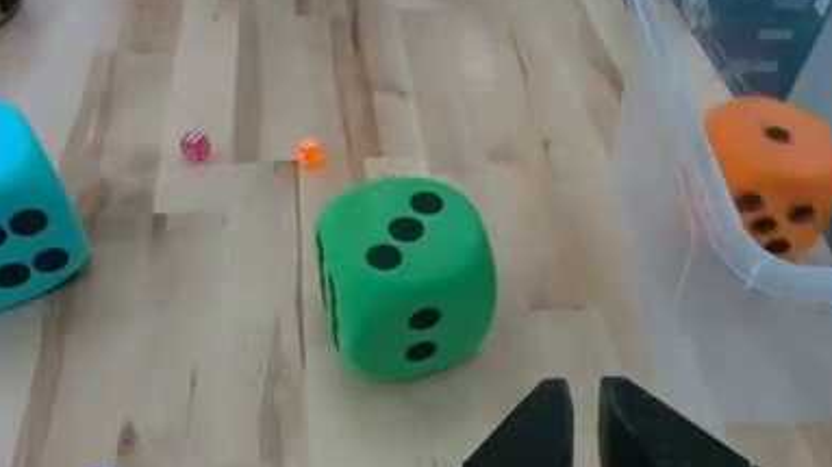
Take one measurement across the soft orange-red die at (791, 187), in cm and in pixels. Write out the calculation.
True span ≈ 9.9 cm
Edge pixels: (755, 99), (813, 242)
Apparent span = sqrt((813 - 755)^2 + (242 - 99)^2) = 154 px
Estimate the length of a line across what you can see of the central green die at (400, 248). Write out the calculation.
True span ≈ 10.4 cm
Edge pixels: (383, 179), (431, 373)
Apparent span = sqrt((431 - 383)^2 + (373 - 179)^2) = 200 px
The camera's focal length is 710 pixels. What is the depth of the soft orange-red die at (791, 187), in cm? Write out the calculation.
Distance = focal length * true span / apparent span = 710 * 9.9 / 154 = 45.6 cm
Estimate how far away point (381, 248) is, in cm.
33.4
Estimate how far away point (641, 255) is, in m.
0.461
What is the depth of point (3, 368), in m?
0.350
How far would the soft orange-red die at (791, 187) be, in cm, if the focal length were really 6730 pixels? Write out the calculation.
Distance = focal length * true span / apparent span = 6730 * 9.9 / 154 = 432.6 cm
